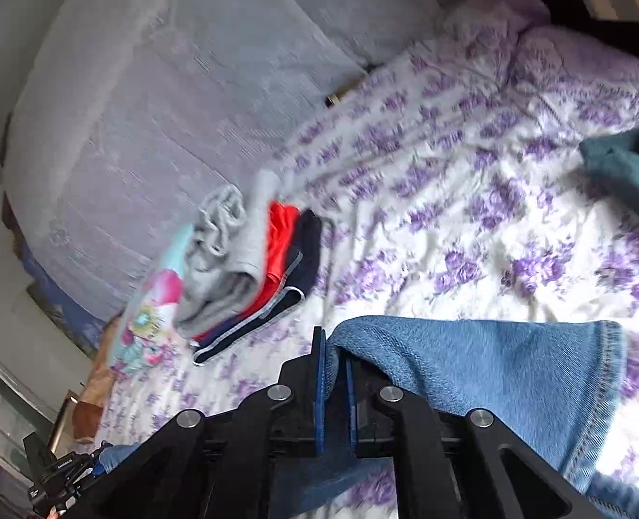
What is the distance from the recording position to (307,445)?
2.54 inches

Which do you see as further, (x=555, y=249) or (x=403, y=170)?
(x=403, y=170)

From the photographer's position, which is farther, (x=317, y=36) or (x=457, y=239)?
(x=317, y=36)

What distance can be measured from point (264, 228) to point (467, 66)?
456 mm

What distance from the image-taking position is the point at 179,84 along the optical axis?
1.938 ft

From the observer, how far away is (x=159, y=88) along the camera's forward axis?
0.60m

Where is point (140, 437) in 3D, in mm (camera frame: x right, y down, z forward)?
(-331, 321, 383)

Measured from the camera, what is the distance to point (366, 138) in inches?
19.59

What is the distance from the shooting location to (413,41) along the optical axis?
467mm

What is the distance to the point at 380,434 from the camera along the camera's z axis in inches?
2.57

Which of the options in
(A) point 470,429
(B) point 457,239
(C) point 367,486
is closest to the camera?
(A) point 470,429

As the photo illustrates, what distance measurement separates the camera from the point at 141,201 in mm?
808

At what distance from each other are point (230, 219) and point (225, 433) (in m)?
0.33

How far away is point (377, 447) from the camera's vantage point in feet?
0.21

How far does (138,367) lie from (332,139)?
0.73 meters

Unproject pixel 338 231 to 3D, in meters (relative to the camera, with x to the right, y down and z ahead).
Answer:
(0.027, -0.040, 0.423)

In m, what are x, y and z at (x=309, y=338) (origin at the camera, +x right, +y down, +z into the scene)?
(-0.011, 0.083, 0.300)

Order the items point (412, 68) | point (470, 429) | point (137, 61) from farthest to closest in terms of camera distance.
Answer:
1. point (137, 61)
2. point (412, 68)
3. point (470, 429)

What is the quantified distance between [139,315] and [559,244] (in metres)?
0.72

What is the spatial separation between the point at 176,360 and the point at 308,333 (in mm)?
370

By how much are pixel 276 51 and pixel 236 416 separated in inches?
26.11

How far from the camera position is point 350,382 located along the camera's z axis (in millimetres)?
87

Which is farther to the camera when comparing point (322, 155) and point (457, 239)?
point (322, 155)
